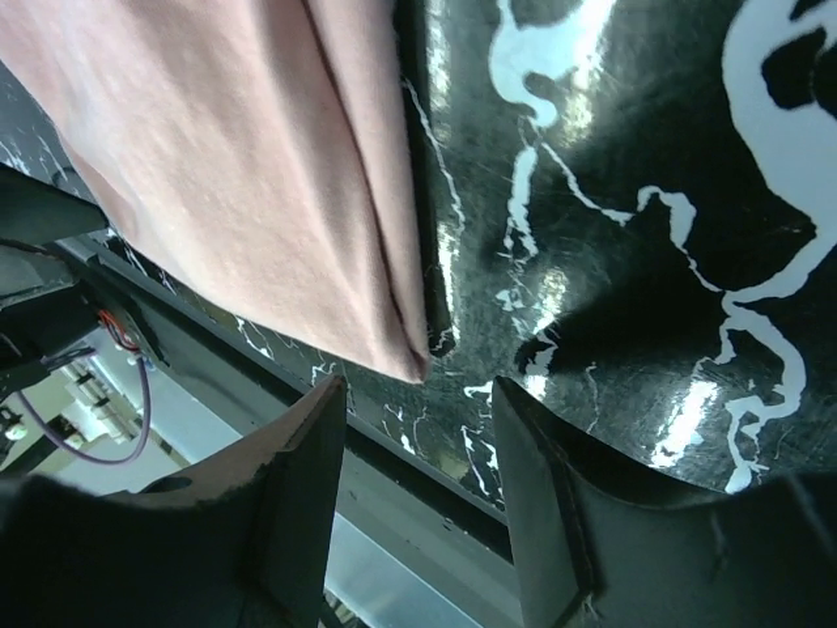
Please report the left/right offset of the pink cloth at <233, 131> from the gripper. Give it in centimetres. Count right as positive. -4.8
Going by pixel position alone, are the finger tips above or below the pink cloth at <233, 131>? Below.
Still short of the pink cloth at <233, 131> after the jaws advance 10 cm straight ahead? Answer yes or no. No.
